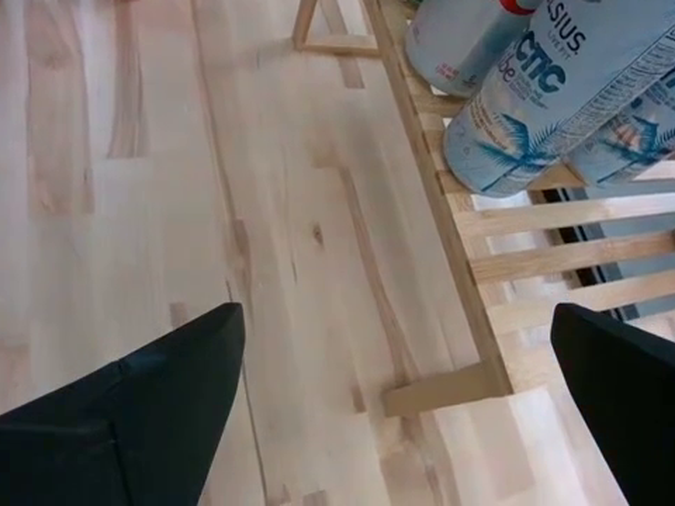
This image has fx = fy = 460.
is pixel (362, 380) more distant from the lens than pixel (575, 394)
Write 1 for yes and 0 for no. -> 1
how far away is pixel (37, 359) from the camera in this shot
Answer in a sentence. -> The scene depth at pixel (37, 359) is 31.1 centimetres.
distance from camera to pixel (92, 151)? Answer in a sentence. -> In this image, the depth of pixel (92, 151) is roughly 37.6 centimetres.
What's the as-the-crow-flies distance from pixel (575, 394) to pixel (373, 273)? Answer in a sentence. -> The distance separating pixel (575, 394) and pixel (373, 273) is roughly 31.0 centimetres.
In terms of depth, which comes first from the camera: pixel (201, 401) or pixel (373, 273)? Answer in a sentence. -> Out of pixel (201, 401) and pixel (373, 273), closest to the camera is pixel (201, 401).
